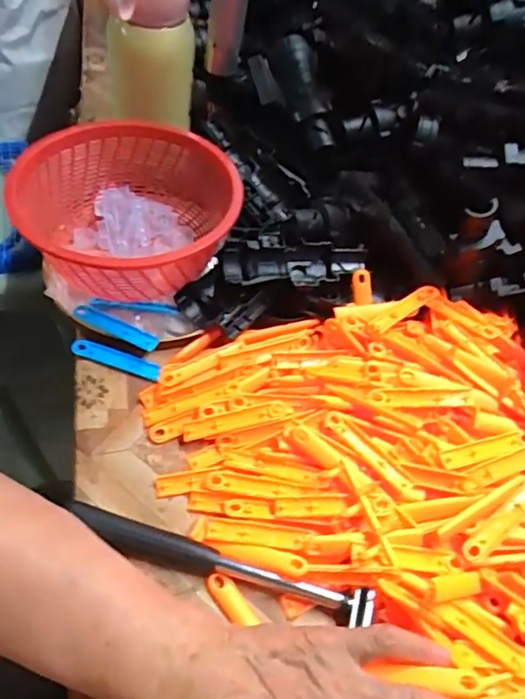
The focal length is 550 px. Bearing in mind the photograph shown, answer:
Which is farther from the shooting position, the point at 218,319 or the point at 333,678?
the point at 218,319

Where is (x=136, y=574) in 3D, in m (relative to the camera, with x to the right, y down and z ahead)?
(-0.072, 0.128, 0.309)

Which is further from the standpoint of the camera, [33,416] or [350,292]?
[33,416]

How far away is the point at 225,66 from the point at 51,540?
45.5cm

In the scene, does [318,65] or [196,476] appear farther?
[318,65]

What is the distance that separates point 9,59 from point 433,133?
823mm

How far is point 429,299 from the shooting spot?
18.01 inches

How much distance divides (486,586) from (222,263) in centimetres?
31.0

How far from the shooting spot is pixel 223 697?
268 mm

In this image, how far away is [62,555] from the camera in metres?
0.294

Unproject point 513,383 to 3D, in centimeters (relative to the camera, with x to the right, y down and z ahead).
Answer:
(18.6, 2.5, 40.4)

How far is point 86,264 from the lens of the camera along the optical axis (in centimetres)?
39.3

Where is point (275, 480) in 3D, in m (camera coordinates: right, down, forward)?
(0.009, 0.090, 0.374)

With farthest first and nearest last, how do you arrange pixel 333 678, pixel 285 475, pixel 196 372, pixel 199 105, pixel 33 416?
pixel 33 416, pixel 199 105, pixel 196 372, pixel 285 475, pixel 333 678

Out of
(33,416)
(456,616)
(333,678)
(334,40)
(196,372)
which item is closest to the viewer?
(333,678)

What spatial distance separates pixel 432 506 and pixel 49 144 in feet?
1.368

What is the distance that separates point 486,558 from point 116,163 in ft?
1.513

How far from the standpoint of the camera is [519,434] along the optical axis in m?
0.393

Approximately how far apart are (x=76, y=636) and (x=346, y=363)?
261 mm

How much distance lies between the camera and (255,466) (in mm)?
383

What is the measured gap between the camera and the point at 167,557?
1.123ft

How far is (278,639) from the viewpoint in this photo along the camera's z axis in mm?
297

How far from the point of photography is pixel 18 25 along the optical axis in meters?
0.898
